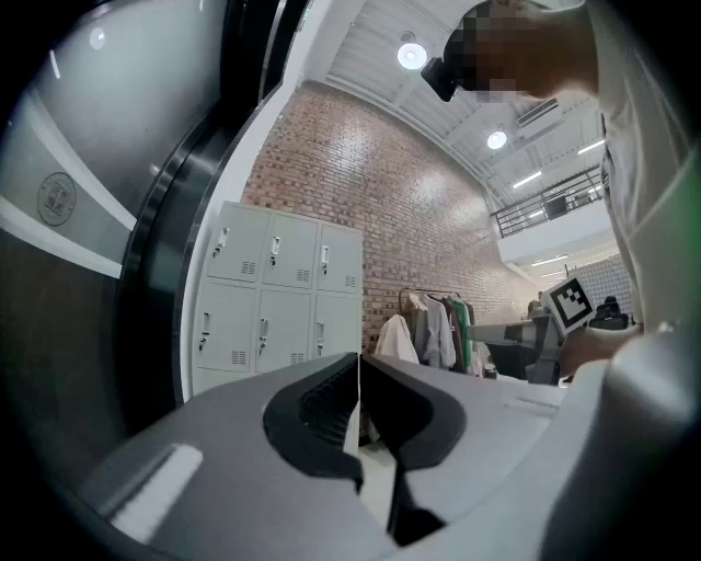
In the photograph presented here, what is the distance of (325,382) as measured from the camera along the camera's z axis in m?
0.07

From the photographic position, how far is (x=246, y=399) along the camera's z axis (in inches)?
2.01

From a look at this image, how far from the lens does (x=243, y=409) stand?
45 mm

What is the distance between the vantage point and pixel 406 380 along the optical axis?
0.222ft

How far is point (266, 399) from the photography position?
0.05 metres

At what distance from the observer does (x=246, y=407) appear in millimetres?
47

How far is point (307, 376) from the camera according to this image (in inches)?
2.92

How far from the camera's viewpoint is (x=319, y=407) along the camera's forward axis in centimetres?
6.8
